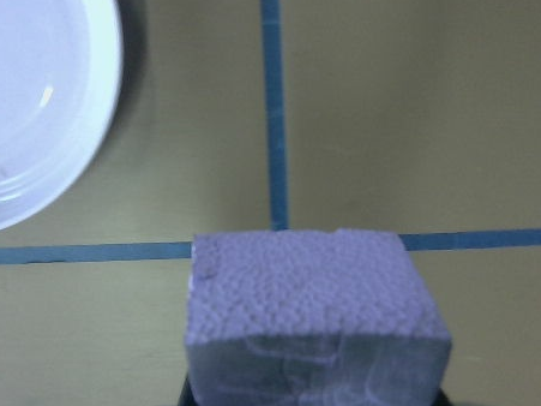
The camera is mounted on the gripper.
What's farther from the viewpoint: the purple block at 310,339 or point 244,96?
Answer:
point 244,96
Range to point 438,240? Use cm. A rough figure will do.
Answer:
31
If I'm looking through this camera, how far away is point 122,377? Use cm. A rough figure will do.
Answer:
33
In this image, is point 86,33 over 50 centimeters away from the camera?
Answer:
Nope
